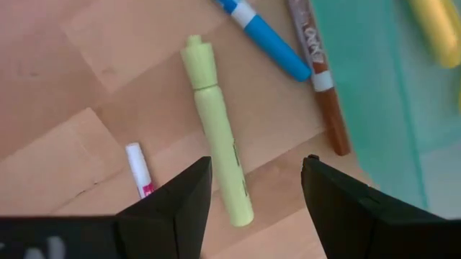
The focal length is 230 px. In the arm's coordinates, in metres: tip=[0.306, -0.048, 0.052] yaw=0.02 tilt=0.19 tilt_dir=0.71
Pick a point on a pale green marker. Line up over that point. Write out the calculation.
Pale green marker: at (215, 133)
Going straight down, the gripper lands at: (237, 144)
Offset right in the picture ≈ -0.014 m
Offset up in the picture ≈ 0.008 m
Picture right, in the arm's axes = (cos(yaw), sin(yaw)) = (cos(0.02), sin(0.02)) = (1.000, 0.020)
Picture up, in the arm's axes = (-sin(yaw), cos(yaw)) = (-0.020, 1.000)
Move = offset right * picture right + offset up * picture up = -0.014 * (1.000, 0.020) + 0.008 * (-0.020, 1.000) = (-0.014, 0.008) m
New position = tip + move = (0.306, -0.048) + (-0.014, 0.008) = (0.292, -0.040) m
Distance to move = sqrt((-0.014)^2 + 0.008^2) = 0.016 m
Lined up already (within 0.02 m)? 0.016 < 0.02, so yes
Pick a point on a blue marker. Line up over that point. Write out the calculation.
Blue marker: at (266, 36)
Going straight down, the gripper lands at: (237, 144)
Offset right in the picture ≈ 0.016 m
Offset up in the picture ≈ 0.064 m
Picture right, in the arm's axes = (cos(yaw), sin(yaw)) = (cos(0.02), sin(0.02)) = (1.000, 0.020)
Picture up, in the arm's axes = (-sin(yaw), cos(yaw)) = (-0.020, 1.000)
Move = offset right * picture right + offset up * picture up = 0.016 * (1.000, 0.020) + 0.064 * (-0.020, 1.000) = (0.015, 0.064) m
New position = tip + move = (0.306, -0.048) + (0.015, 0.064) = (0.321, 0.016) m
Distance to move = sqrt(0.015^2 + 0.064^2) = 0.066 m
Lined up already (within 0.02 m)? 0.066 >= 0.02, so no
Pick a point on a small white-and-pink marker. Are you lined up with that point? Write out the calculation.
Small white-and-pink marker: at (139, 169)
Going straight down, the gripper lands at: (237, 144)
Offset right in the picture ≈ -0.062 m
Offset up in the picture ≈ -0.017 m
Picture right, in the arm's axes = (cos(yaw), sin(yaw)) = (cos(0.02), sin(0.02)) = (1.000, 0.020)
Picture up, in the arm's axes = (-sin(yaw), cos(yaw)) = (-0.020, 1.000)
Move = offset right * picture right + offset up * picture up = -0.062 * (1.000, 0.020) + (-0.017) * (-0.020, 1.000) = (-0.062, -0.018) m
New position = tip + move = (0.306, -0.048) + (-0.062, -0.018) = (0.244, -0.066) m
Distance to move = sqrt((-0.062)^2 + (-0.018)^2) = 0.065 m
Lined up (within 0.02 m)? 0.065 >= 0.02, so no
